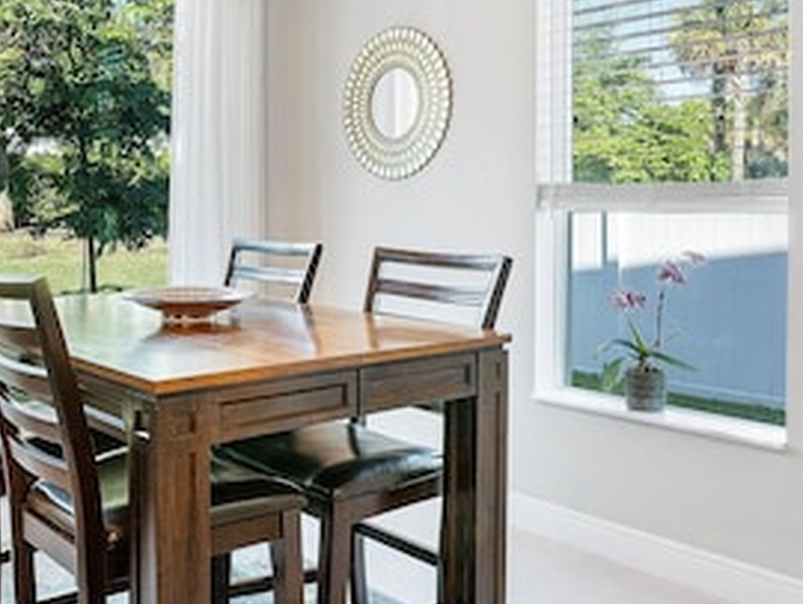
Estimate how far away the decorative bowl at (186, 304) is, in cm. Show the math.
Edges: (126, 299), (245, 299)
Actual size ≈ 29.0 cm
Size in the image = 245 − 126 = 119 px
Focal length ≈ 960 px
Distance = focal length × actual size / size in the image = 960 × 29.0 / 119 = 233.9 cm
